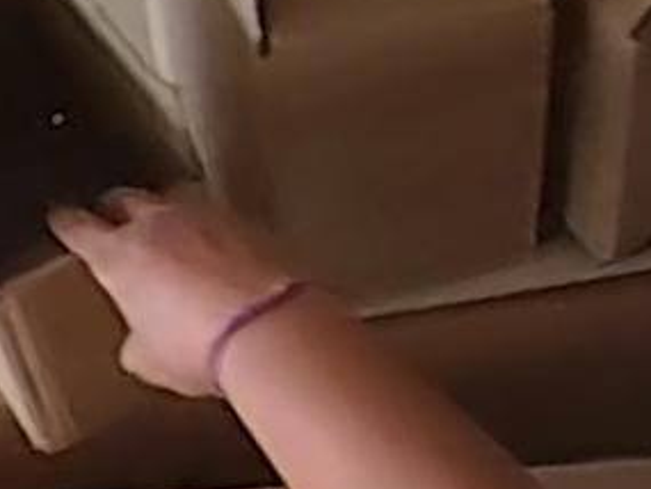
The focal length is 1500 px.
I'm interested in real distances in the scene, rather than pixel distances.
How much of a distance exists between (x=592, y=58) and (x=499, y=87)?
0.163 feet

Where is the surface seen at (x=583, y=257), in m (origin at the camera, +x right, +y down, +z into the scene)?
(0.128, 0.006, 0.739)

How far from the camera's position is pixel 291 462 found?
0.46m

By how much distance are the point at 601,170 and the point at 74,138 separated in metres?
0.29

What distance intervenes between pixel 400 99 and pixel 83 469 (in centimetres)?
22.9

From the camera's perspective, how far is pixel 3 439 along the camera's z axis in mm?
736

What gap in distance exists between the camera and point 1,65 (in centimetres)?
74.5

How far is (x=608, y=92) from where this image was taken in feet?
2.22

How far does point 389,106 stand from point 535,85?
0.07 metres

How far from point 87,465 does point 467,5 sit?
0.28 m

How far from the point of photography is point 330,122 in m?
0.69

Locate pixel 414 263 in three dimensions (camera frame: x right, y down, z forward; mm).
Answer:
(43, 9, 726)

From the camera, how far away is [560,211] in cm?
74.0

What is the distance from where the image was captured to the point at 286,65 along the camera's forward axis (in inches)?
26.77

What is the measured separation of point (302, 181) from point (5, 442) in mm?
190

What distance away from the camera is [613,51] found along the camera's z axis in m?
0.67

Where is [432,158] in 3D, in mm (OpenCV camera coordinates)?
(49, -39, 689)

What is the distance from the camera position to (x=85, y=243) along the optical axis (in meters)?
0.59
